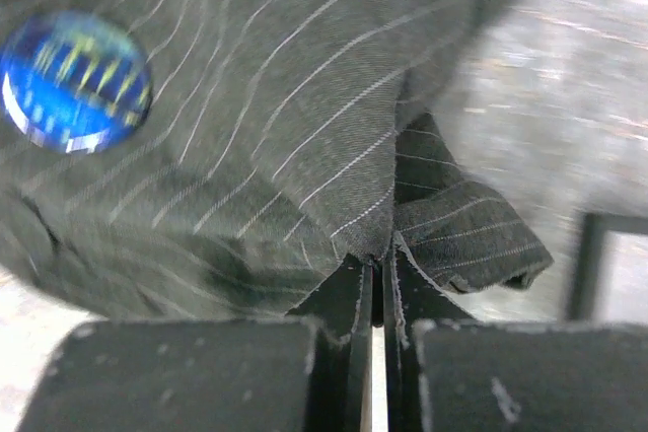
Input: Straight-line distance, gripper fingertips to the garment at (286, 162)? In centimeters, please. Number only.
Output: 4.2
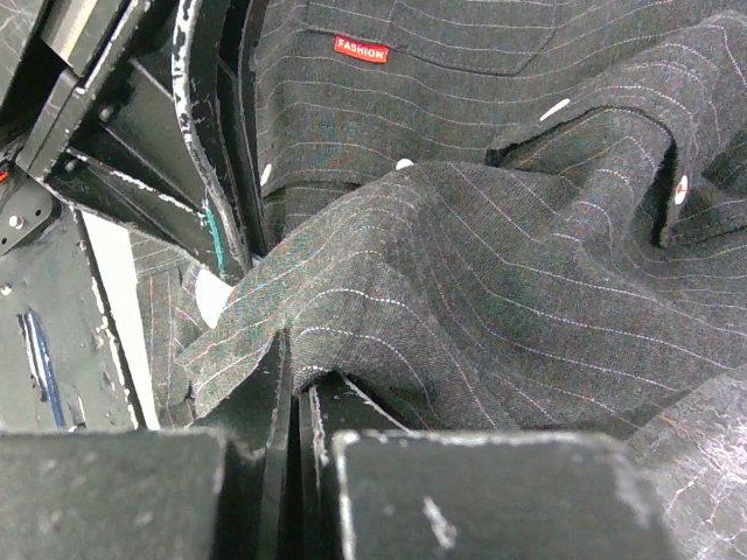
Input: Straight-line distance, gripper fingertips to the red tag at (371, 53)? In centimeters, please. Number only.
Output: 14.6
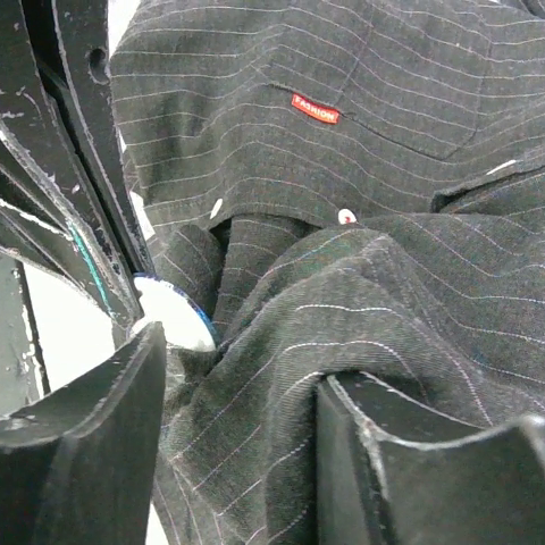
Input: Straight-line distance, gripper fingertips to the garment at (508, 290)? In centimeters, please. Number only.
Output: 9.5
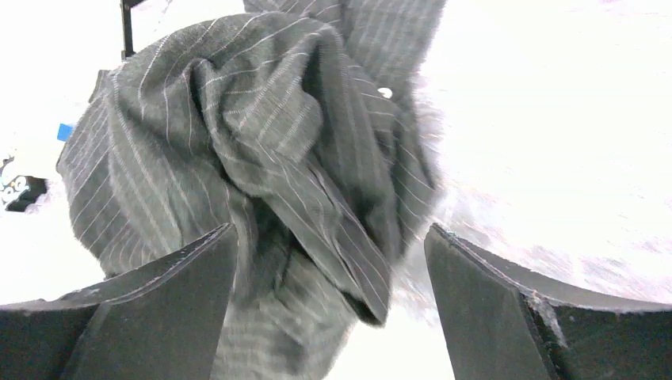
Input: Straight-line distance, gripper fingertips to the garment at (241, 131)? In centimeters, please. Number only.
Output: 7.6
